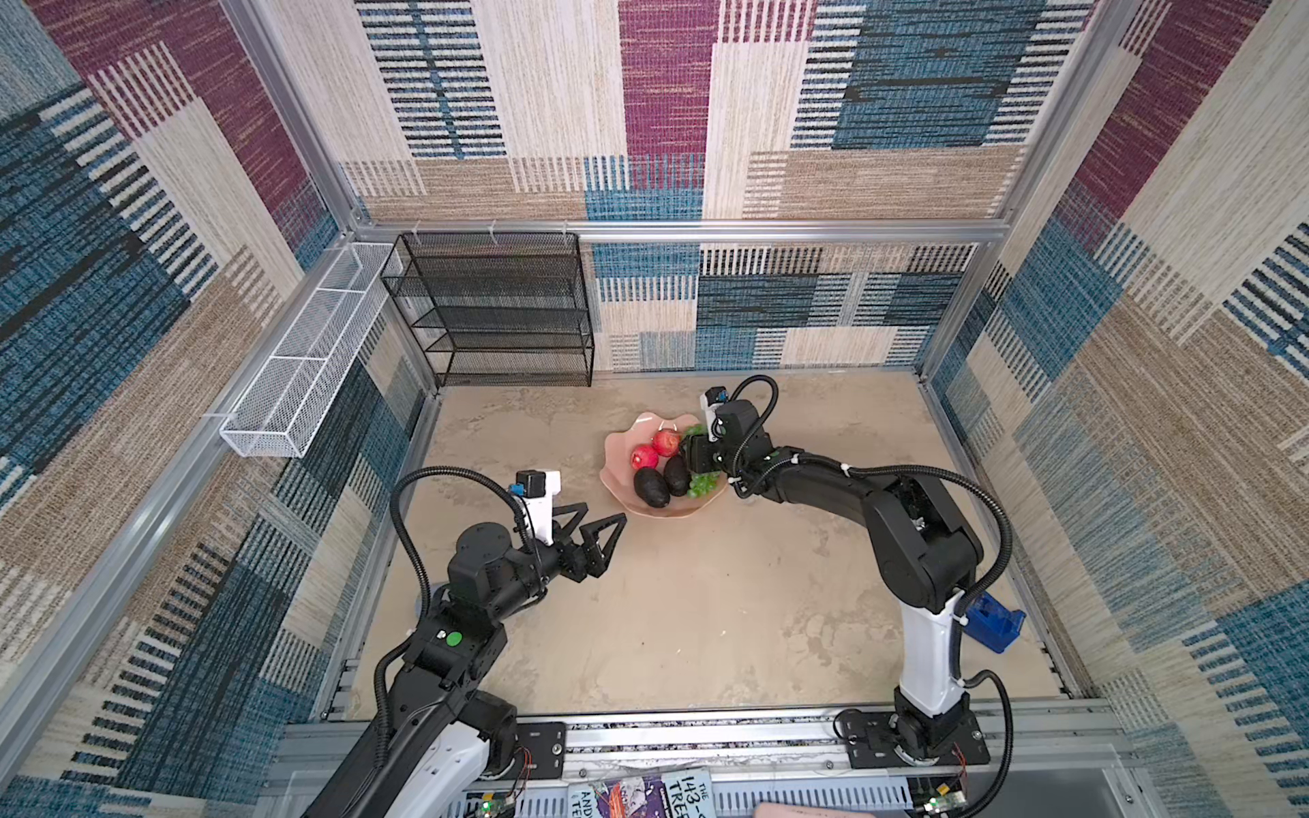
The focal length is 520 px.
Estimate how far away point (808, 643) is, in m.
0.84
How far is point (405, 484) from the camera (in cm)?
56.5
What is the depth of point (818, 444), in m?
1.14
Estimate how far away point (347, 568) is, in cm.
93.4
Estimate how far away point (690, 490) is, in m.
0.98
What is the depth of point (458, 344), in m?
1.16
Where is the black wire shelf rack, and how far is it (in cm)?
(479, 309), 112.4 cm
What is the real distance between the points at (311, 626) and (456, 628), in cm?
45.6
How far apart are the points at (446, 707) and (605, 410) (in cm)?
73.5
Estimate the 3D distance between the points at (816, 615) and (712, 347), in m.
0.63
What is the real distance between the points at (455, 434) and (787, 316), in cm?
78.2
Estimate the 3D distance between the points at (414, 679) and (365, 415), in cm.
64.9
